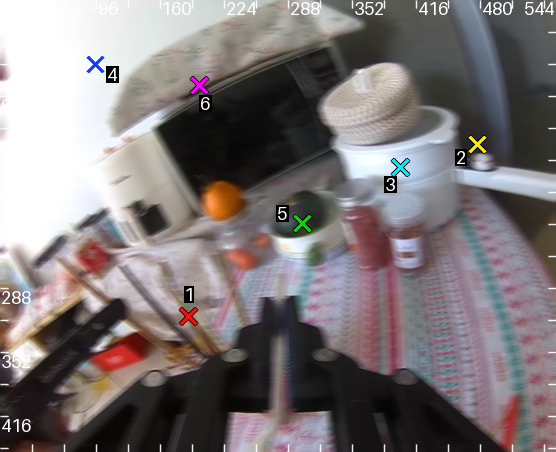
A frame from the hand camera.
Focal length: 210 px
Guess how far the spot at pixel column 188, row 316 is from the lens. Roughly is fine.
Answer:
27 cm.
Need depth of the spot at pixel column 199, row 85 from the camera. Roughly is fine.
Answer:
46 cm.
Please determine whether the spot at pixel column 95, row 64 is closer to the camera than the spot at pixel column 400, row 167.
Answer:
No.
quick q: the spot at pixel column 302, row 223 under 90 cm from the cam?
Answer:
Yes.
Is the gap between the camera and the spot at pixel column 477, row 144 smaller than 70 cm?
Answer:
Yes.
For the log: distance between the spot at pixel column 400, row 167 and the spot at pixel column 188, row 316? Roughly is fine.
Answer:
36 cm.
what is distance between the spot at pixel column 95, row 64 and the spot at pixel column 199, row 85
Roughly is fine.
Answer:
61 cm.
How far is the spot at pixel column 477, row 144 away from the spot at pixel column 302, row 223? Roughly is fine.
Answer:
45 cm.
